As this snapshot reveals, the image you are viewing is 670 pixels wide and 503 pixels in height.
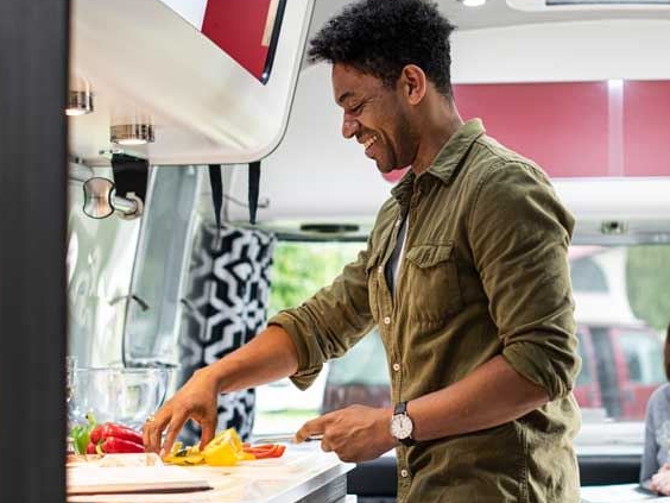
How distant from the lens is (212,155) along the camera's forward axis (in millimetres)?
3583

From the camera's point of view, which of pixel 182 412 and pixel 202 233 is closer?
pixel 182 412

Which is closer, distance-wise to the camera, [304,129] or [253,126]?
[253,126]

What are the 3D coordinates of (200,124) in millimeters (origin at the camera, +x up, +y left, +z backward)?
(319, 338, -3215)

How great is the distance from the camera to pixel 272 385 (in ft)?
19.3

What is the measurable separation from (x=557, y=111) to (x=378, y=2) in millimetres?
3206

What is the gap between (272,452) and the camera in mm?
3093

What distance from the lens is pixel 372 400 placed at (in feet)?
19.6

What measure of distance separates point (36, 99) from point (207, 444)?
1.80m

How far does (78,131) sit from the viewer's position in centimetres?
332

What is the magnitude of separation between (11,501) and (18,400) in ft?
0.28

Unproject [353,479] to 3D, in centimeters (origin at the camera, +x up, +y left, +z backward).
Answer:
(-94, -8, -519)

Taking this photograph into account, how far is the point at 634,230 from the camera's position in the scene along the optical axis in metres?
5.90

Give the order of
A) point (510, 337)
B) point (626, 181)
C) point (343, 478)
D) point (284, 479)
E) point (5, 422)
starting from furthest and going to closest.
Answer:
point (626, 181) → point (343, 478) → point (284, 479) → point (510, 337) → point (5, 422)

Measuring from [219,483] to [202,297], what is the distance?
3062 millimetres

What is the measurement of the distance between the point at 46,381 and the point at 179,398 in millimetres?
1514

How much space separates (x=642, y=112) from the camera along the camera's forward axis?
5466 millimetres

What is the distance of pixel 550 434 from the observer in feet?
7.44

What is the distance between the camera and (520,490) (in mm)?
2180

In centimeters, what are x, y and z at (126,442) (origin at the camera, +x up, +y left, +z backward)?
(-45, 49, -297)

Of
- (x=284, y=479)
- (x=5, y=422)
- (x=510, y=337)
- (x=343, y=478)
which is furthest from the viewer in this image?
(x=343, y=478)

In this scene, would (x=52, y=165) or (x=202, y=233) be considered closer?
(x=52, y=165)

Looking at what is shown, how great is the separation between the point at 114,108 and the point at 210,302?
2556mm
